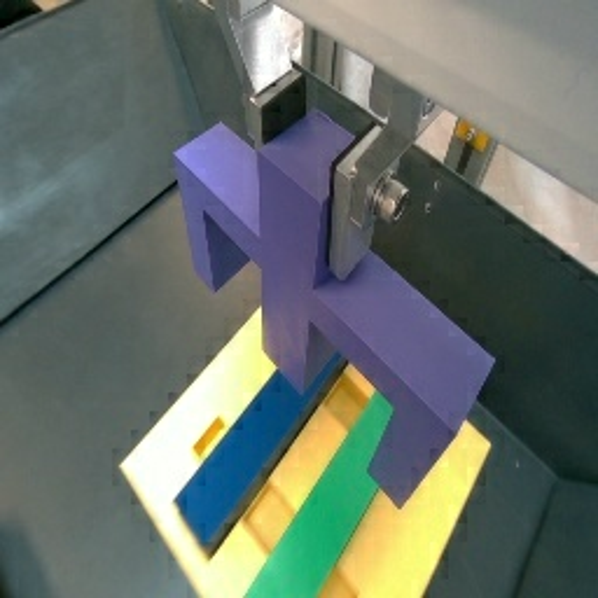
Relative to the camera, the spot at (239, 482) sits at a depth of 279 mm.
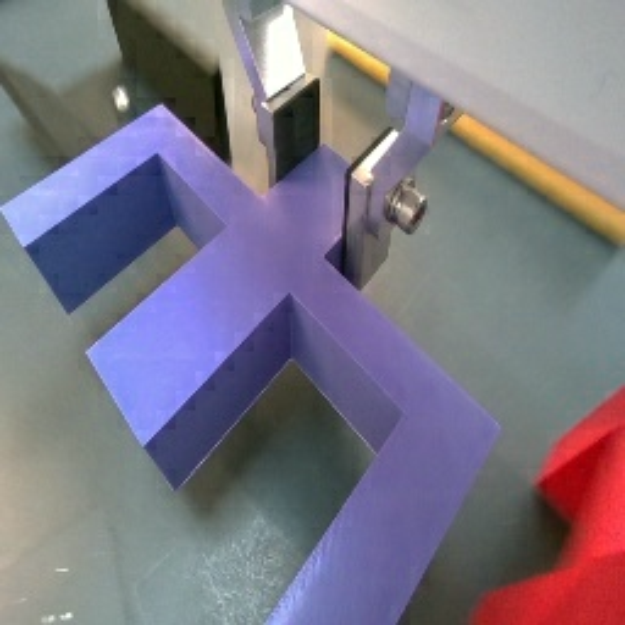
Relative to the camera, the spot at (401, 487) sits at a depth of 101 mm.
